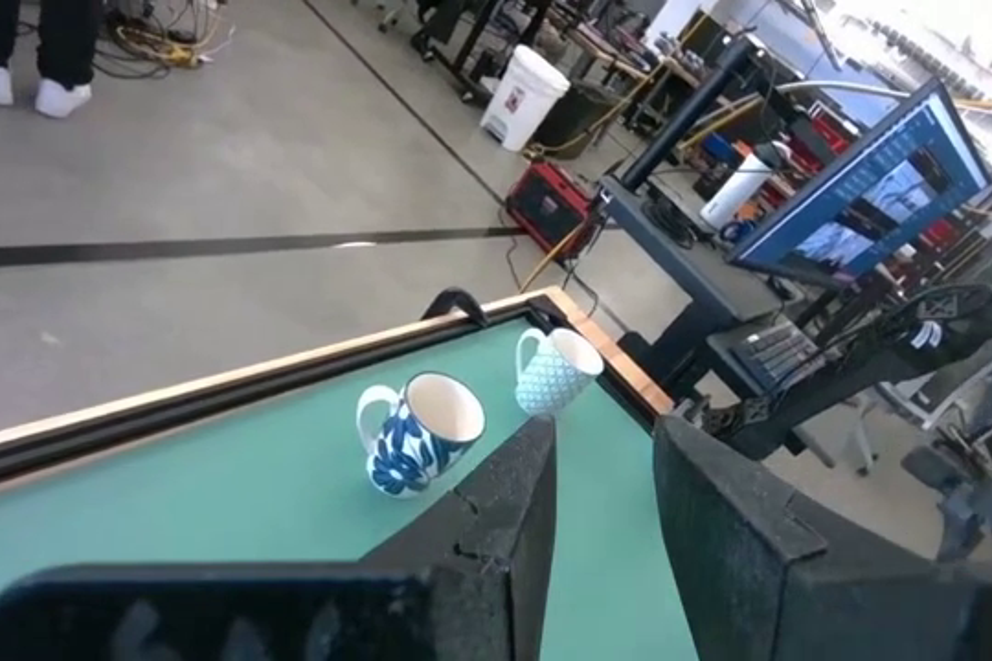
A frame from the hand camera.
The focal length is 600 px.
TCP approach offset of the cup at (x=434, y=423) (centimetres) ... 38
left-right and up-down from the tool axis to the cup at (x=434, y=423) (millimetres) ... left: 117, down: 199
